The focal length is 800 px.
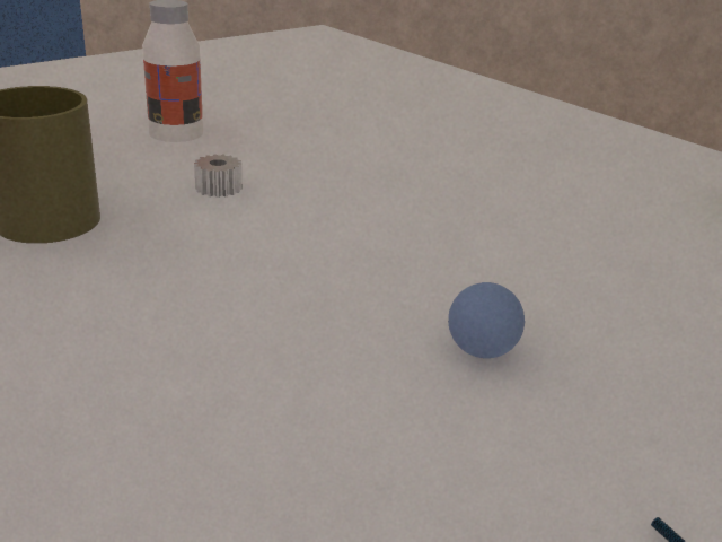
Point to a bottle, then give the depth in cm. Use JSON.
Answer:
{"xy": [173, 73], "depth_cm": 64.5}

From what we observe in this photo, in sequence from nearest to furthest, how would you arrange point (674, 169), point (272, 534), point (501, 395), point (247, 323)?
point (272, 534) < point (501, 395) < point (247, 323) < point (674, 169)

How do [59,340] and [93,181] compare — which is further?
[93,181]

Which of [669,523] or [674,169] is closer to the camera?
[669,523]

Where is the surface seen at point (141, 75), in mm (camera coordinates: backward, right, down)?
(-838, -231, -206)

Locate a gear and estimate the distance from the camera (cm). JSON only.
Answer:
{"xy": [218, 175], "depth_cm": 57.3}

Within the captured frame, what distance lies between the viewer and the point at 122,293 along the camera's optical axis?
0.46m

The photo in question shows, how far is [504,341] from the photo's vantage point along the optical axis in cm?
40.3

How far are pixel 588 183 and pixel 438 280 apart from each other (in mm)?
219

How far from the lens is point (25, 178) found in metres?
0.48

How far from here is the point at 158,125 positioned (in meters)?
0.67

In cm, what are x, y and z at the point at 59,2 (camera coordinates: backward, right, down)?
(-184.0, -69.7, -61.9)

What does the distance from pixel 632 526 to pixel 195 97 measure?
491mm

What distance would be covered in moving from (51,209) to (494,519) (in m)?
0.33

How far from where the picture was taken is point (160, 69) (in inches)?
25.33

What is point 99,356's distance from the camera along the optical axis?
1.329 feet

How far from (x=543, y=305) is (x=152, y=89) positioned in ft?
1.23

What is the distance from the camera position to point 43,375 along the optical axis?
0.39 meters

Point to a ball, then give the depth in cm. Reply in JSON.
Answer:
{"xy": [486, 320], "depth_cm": 39.9}

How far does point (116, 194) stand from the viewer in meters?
0.57
